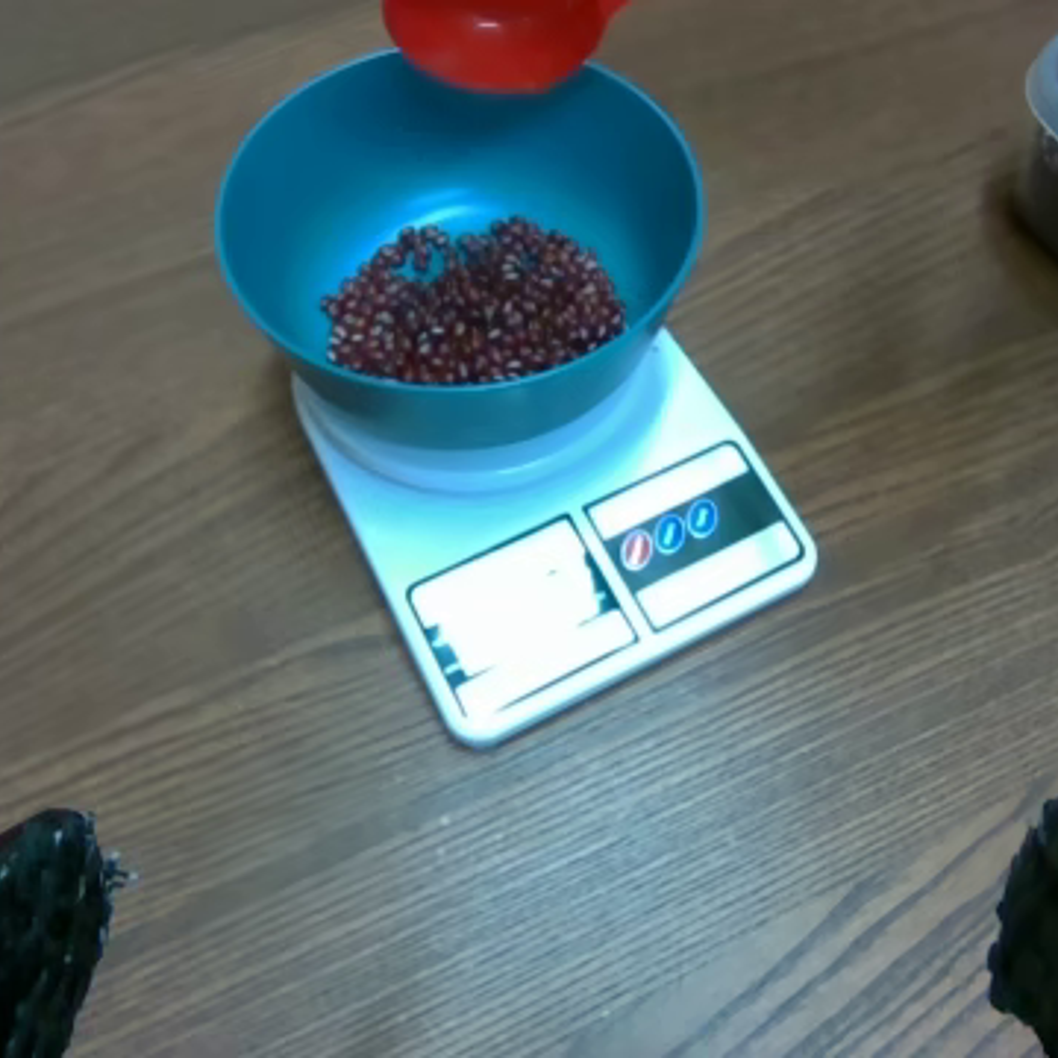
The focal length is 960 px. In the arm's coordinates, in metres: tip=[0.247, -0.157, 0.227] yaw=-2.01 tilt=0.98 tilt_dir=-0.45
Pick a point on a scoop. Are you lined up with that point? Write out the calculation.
Scoop: at (498, 45)
Where the gripper would land if it went straight down: (552, 1015)
Error right in the image ≈ -0.021 m
Error up in the image ≈ 0.250 m
Image right, in the arm's axes = (cos(yaw), sin(yaw)) = (cos(-2.01), sin(-2.01)) = (-0.425, -0.905)
Image up, in the arm's axes = (-sin(yaw), cos(yaw)) = (0.905, -0.425)
Move = error right · image right + error up · image up = -0.021 · (-0.425, -0.905) + 0.250 · (0.905, -0.425) = (0.235, -0.087) m
Target = tip + move = (0.247, -0.157) + (0.235, -0.087) = (0.482, -0.244) m
Distance to move = √(0.235² + (-0.087)²) = 0.251 m
Lined up (within 0.02 m)? 0.251 ≥ 0.02, so no
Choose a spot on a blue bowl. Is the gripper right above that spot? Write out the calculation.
Blue bowl: at (386, 151)
Where the gripper would land if it went straight down: (552, 1015)
Error right in the image ≈ -0.072 m
Error up in the image ≈ 0.306 m
Image right, in the arm's axes = (cos(yaw), sin(yaw)) = (cos(-2.01), sin(-2.01)) = (-0.425, -0.905)
Image up, in the arm's axes = (-sin(yaw), cos(yaw)) = (0.905, -0.425)
Move = error right · image right + error up · image up = -0.072 · (-0.425, -0.905) + 0.306 · (0.905, -0.425) = (0.308, -0.065) m
Target = tip + move = (0.247, -0.157) + (0.308, -0.065) = (0.555, -0.222) m
Distance to move = √(0.308² + (-0.065)²) = 0.315 m
Lined up (within 0.02 m)? 0.315 ≥ 0.02, so no
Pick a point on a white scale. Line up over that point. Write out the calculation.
White scale: at (571, 548)
Where the gripper would land if it went straight down: (552, 1015)
Error right in the image ≈ 0.005 m
Error up in the image ≈ 0.155 m
Image right, in the arm's axes = (cos(yaw), sin(yaw)) = (cos(-2.01), sin(-2.01)) = (-0.425, -0.905)
Image up, in the arm's axes = (-sin(yaw), cos(yaw)) = (0.905, -0.425)
Move = error right · image right + error up · image up = 0.005 · (-0.425, -0.905) + 0.155 · (0.905, -0.425) = (0.138, -0.070) m
Target = tip + move = (0.247, -0.157) + (0.138, -0.070) = (0.385, -0.227) m
Distance to move = √(0.138² + (-0.070)²) = 0.155 m
Lined up already (within 0.02 m)? 0.155 ≥ 0.02, so no
